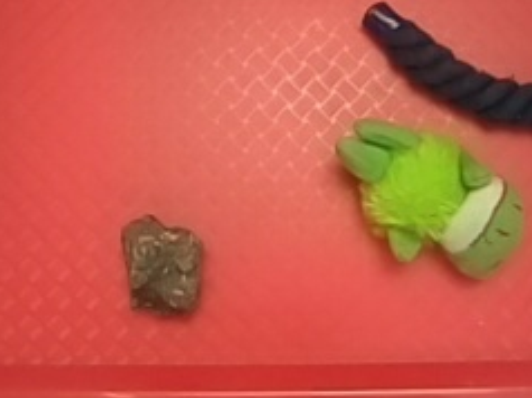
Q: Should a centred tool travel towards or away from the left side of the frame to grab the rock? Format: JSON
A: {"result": "towards"}
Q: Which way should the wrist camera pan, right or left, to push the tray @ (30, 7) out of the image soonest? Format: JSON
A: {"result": "right"}
